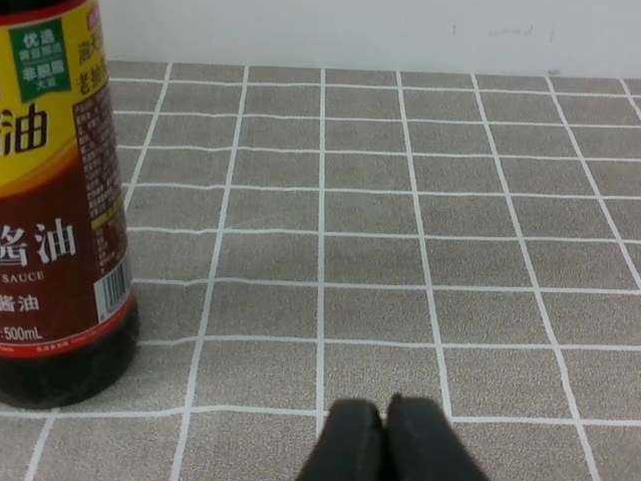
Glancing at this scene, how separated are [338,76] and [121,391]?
304 millimetres

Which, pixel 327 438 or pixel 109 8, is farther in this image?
pixel 109 8

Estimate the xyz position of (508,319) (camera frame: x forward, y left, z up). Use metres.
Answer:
(0.404, -0.084, -0.035)

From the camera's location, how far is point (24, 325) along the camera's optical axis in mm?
324

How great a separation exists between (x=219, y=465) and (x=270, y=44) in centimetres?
33.8

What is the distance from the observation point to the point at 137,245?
1.450 ft

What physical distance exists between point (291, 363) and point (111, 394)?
0.072 meters

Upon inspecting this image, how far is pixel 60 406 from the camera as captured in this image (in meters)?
0.355

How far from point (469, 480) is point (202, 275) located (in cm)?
33.9

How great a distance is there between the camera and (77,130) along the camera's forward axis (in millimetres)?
293

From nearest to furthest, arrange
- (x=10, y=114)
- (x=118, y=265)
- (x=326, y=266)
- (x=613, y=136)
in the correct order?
1. (x=10, y=114)
2. (x=118, y=265)
3. (x=326, y=266)
4. (x=613, y=136)

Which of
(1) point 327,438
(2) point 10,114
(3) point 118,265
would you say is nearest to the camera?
(1) point 327,438

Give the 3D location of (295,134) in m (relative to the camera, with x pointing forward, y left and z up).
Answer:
(0.536, 0.015, 0.063)

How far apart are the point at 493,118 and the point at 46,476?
347 mm

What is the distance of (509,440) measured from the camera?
34.4 centimetres

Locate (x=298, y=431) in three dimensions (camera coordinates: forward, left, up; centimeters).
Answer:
(34.7, 0.8, -7.2)

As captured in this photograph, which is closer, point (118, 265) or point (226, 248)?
point (118, 265)

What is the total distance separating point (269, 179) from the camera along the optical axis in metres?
0.494

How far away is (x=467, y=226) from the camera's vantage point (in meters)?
0.464

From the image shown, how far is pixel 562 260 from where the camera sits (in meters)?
0.442

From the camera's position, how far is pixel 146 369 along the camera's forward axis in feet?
1.226

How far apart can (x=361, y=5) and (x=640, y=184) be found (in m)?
0.208
